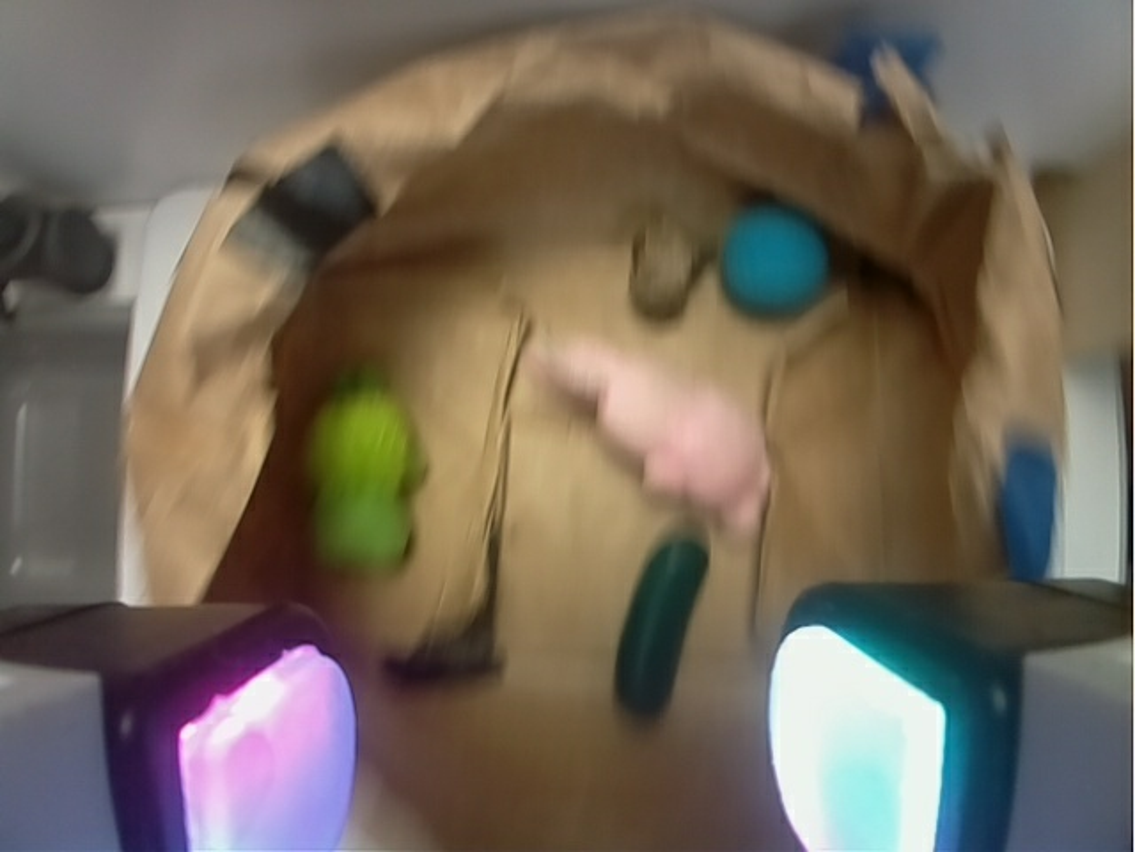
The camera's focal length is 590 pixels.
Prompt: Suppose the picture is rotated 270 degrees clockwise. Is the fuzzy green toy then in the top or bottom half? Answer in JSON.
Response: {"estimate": "bottom"}

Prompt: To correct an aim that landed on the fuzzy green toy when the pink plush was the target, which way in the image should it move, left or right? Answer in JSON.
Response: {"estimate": "right"}

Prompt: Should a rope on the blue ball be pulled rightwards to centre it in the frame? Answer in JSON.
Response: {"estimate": "no"}

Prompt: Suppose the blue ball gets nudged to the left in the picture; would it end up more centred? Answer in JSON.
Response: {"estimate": "yes"}

